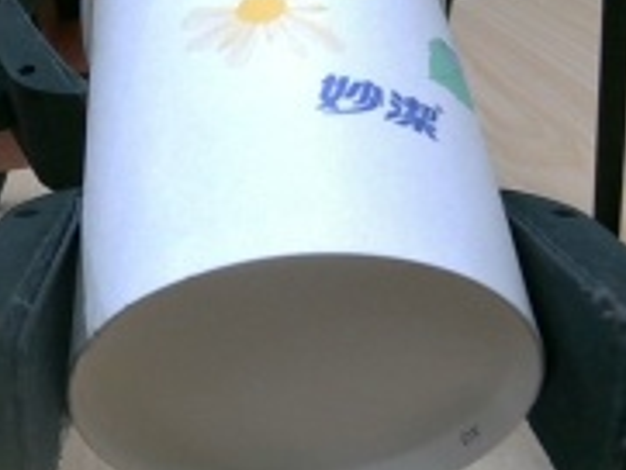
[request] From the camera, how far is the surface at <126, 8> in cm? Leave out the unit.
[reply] 8.5
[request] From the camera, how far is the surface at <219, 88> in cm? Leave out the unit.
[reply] 7.1
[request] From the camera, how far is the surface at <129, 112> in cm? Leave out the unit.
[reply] 7.4
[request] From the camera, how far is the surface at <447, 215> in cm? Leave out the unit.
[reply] 6.8
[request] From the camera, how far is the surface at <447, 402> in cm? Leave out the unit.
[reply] 7.9
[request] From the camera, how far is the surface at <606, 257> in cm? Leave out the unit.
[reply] 7.8
